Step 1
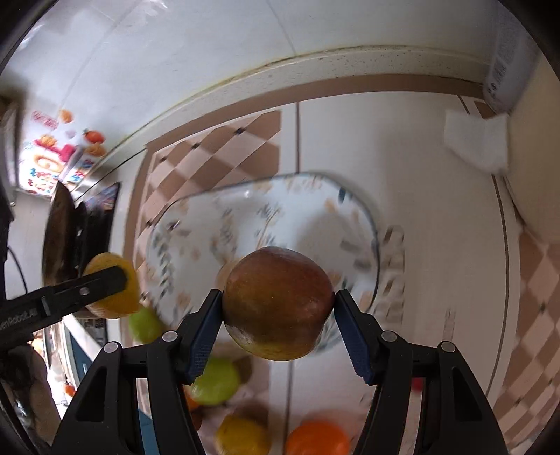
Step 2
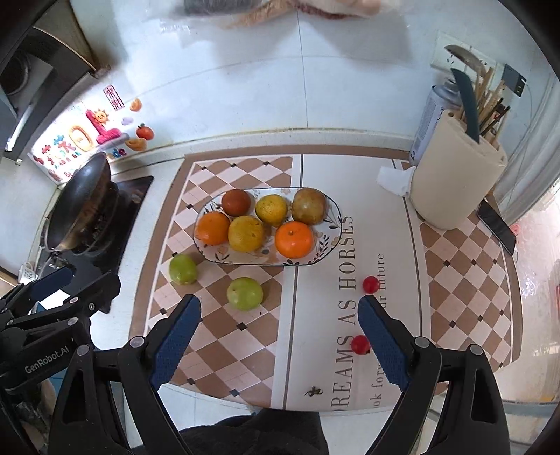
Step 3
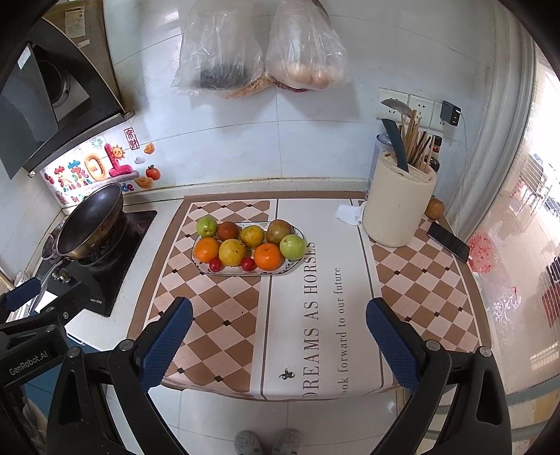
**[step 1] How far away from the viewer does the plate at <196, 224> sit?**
roughly 25.3 centimetres

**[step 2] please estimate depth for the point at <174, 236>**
roughly 44.0 centimetres

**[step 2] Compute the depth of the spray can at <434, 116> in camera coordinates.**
roughly 29.5 centimetres

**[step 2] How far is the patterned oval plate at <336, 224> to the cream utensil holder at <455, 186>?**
roughly 23.4 centimetres

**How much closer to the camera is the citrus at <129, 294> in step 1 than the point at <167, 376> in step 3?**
20.6 centimetres

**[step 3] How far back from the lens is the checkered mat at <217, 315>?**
roughly 43.0 centimetres

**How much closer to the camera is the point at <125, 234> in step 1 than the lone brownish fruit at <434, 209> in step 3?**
19.6 centimetres

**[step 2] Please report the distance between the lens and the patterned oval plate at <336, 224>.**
roughly 37.4 centimetres

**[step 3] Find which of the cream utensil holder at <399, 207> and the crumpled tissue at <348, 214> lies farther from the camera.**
the crumpled tissue

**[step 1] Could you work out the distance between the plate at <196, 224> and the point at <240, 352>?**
roughly 16.0 centimetres

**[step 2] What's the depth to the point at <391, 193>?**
roughly 41.5 centimetres

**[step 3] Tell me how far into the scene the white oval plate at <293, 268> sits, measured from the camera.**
roughly 49.5 centimetres

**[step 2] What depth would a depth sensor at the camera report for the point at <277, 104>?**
roughly 41.7 centimetres

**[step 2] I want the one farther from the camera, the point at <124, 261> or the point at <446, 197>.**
the point at <124, 261>

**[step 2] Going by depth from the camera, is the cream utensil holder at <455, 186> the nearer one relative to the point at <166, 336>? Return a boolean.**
false

